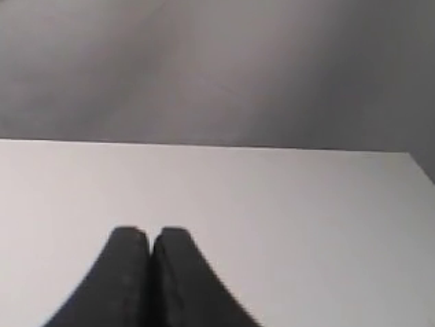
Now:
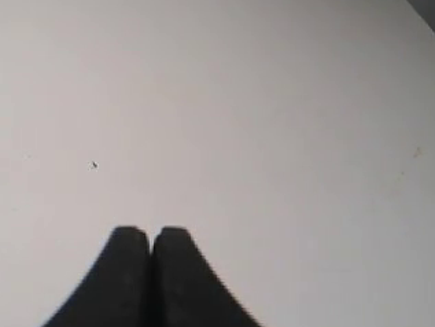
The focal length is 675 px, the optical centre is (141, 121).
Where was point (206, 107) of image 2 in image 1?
[222, 272]
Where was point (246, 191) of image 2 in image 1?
out of view
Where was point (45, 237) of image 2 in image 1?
out of view
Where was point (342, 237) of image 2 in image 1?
out of view
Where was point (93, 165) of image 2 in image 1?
out of view
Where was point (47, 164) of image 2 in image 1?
out of view
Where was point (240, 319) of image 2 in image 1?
on the gripper
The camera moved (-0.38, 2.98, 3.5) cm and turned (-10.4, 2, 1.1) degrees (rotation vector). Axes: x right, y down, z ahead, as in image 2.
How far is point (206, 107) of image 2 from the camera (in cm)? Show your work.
In image 1: (222, 272)
Lens distortion: small
With the camera's turn undone = (222, 272) rotated by (10.4, -2, -1.1) degrees = (198, 145)
Disparity in y = 145 - 107 = 38 px
Pixels from centre = 145 - 121 = 24 px
Depth = (focal length × move down - pixels from centre × move ahead) / disparity = (675 × 2.98 - 24 × 3.5) / 38 = (2011.5 - 84) / 38 = 1927.5 / 38 = 50.7 cm
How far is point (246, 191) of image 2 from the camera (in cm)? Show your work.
In image 1: out of view, so can't triangulate
Depth by eye ≈ 42.4 cm
